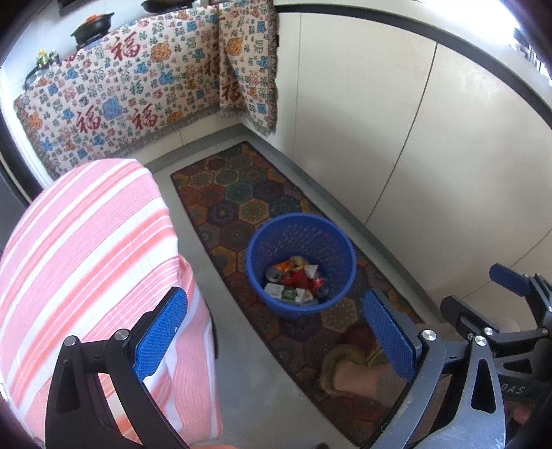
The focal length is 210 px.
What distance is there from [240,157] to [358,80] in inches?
28.50

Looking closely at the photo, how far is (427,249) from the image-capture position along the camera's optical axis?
0.492m

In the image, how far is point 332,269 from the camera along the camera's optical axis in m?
0.530

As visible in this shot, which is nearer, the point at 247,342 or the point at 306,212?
the point at 247,342

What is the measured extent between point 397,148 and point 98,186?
0.652 meters

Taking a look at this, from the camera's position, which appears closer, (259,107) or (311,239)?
(311,239)

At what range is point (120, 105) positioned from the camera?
54.9 centimetres

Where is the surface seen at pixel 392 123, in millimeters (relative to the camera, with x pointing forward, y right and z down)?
(403, 283, -240)

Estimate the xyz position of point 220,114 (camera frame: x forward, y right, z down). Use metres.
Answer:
(0.826, -0.239, -0.490)

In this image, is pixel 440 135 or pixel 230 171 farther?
pixel 230 171

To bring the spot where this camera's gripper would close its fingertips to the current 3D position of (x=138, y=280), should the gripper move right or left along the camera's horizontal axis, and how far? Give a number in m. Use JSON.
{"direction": "left", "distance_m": 0.141}

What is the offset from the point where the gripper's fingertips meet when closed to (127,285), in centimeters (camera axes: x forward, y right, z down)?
(4.4, -15.4, 3.0)

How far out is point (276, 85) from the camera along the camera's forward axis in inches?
25.20

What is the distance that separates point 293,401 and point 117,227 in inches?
23.53

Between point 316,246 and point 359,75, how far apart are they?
18.24 inches

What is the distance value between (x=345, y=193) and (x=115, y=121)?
0.928 m

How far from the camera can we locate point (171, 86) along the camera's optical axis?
64.3cm

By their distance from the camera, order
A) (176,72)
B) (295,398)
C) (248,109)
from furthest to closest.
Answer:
(248,109) > (176,72) > (295,398)

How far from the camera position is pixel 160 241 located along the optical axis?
0.210 m

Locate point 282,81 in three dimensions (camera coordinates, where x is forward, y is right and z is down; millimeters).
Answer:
(604, 28, -491)

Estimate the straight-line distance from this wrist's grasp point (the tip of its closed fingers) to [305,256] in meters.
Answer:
0.489

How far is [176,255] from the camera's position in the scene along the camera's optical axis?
0.677ft

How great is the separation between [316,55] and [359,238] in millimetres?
626

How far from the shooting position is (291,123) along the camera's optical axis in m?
0.700

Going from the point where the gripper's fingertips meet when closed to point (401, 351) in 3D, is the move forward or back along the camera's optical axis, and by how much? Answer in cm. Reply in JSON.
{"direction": "back", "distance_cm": 6.7}

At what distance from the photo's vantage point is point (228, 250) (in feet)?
2.322

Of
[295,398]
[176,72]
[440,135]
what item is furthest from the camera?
[176,72]
